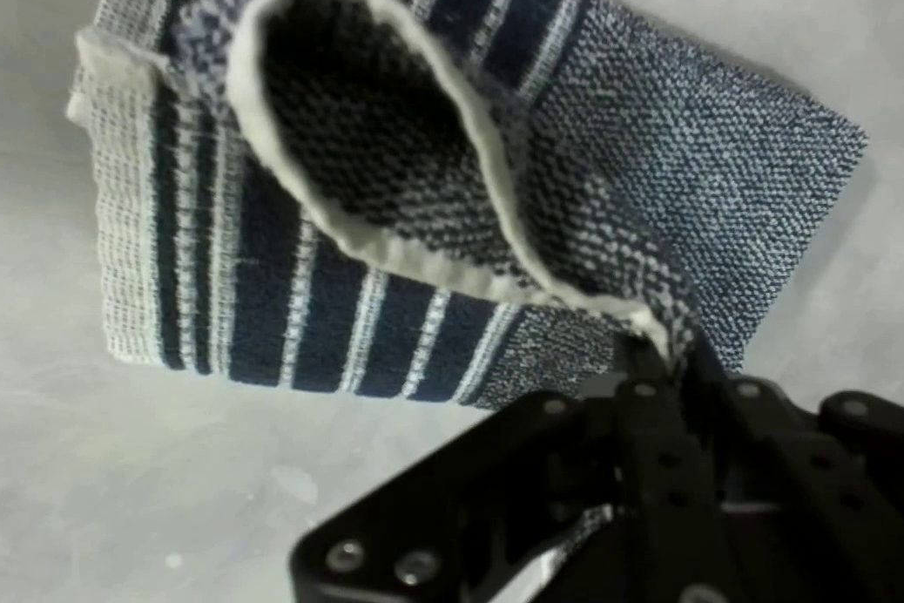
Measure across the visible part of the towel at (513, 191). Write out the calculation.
True size ~ 25.8 cm
Opposite edges: (99, 191), (839, 191)
Size in pixels = 839 - 99 = 740 px
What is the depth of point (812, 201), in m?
0.26
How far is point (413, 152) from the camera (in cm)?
17.0
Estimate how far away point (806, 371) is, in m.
0.33
